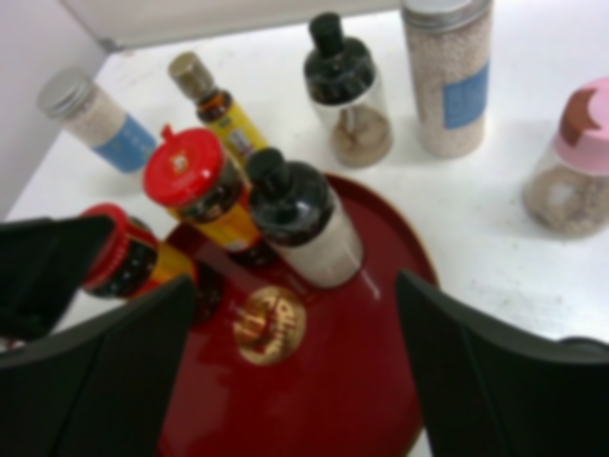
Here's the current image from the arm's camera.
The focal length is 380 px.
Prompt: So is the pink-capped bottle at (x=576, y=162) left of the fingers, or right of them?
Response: Right

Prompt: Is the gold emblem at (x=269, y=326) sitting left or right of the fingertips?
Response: Left

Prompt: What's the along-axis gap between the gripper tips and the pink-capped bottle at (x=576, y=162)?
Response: 9.5 centimeters

